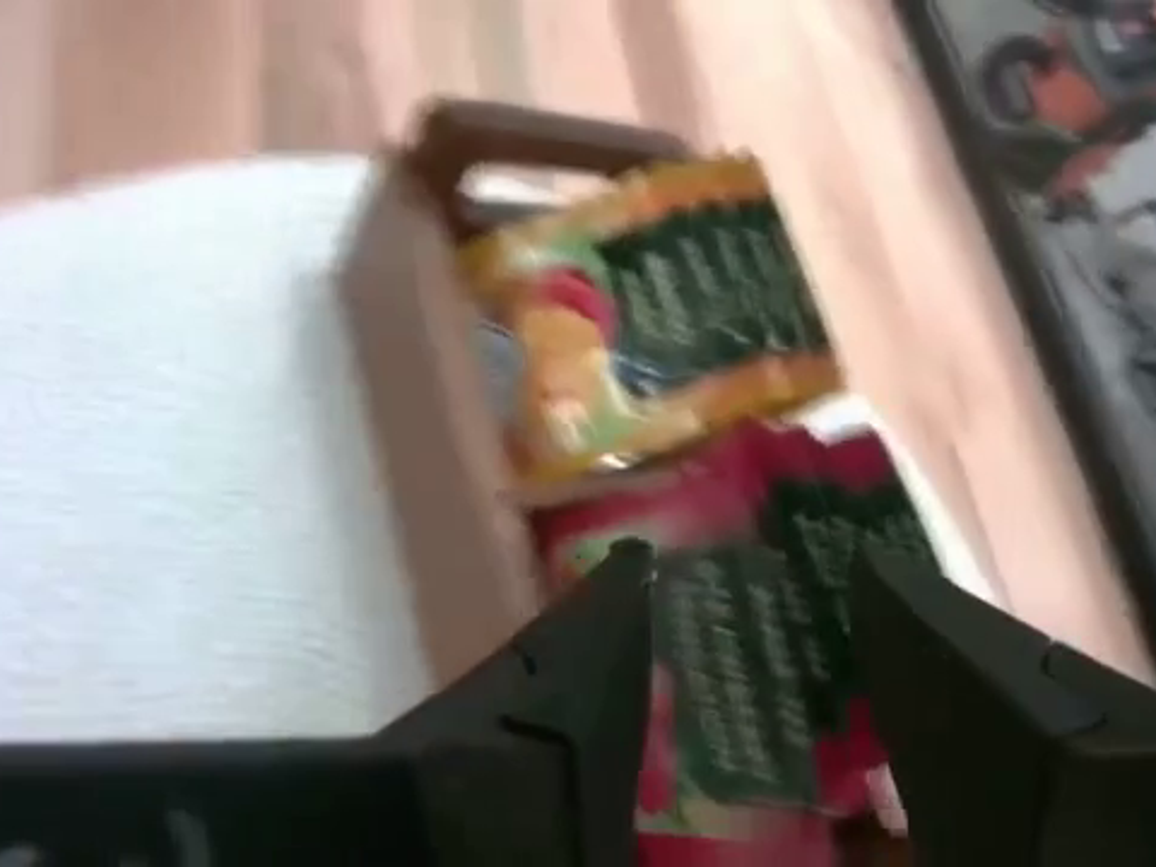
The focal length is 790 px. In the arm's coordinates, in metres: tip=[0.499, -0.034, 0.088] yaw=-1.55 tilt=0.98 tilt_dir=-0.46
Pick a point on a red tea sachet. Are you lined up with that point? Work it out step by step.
Red tea sachet: at (735, 663)
Going straight down, the gripper lands at: (487, 673)
Gap right in the picture ≈ 0.020 m
Gap up in the picture ≈ -0.005 m
Picture right, in the arm's axes = (cos(yaw), sin(yaw)) = (cos(-1.55), sin(-1.55)) = (0.021, -1.000)
Picture up, in the arm's axes = (-sin(yaw), cos(yaw)) = (1.000, 0.021)
Move = gap right × picture right + gap up × picture up = 0.020 × (0.021, -1.000) + (-0.005) × (1.000, 0.021) = (-0.005, -0.020) m
Target = tip + move = (0.499, -0.034) + (-0.005, -0.020) = (0.494, -0.054) m
Distance to move = √((-0.005)² + (-0.020)²) = 0.021 m
Lined up (within 0.02 m)? 0.021 ≥ 0.02, so no
